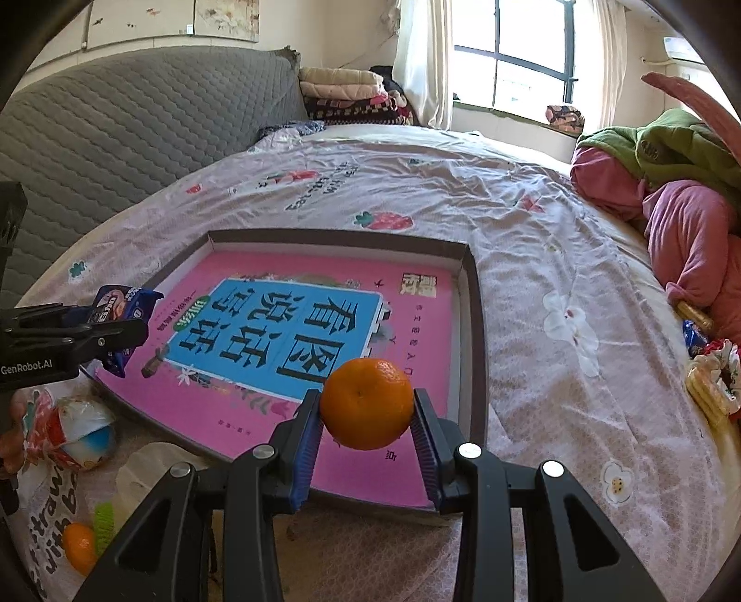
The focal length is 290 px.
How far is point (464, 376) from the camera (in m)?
0.168
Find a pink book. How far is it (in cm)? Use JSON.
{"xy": [287, 334], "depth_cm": 20.6}
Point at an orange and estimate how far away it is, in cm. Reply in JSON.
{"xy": [367, 403], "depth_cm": 9.8}
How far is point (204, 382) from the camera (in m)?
0.173
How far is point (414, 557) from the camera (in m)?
0.099
